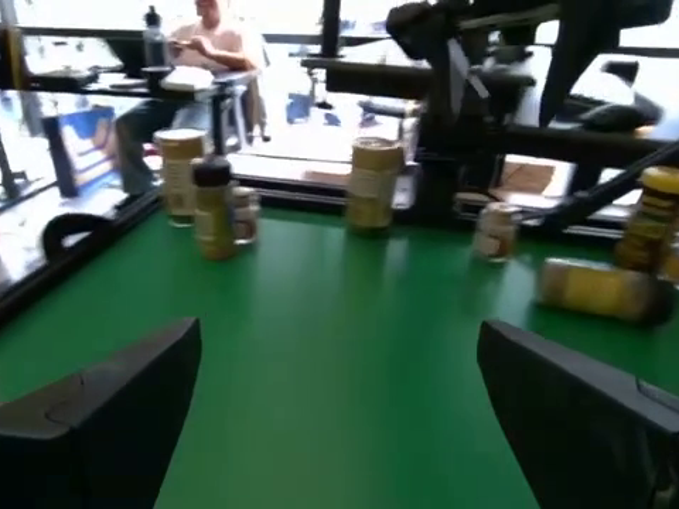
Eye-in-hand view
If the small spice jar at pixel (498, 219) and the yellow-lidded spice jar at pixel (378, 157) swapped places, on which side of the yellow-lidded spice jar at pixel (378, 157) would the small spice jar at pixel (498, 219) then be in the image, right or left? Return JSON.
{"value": "left"}
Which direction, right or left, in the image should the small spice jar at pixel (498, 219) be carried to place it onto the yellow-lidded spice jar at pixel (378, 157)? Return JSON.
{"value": "left"}
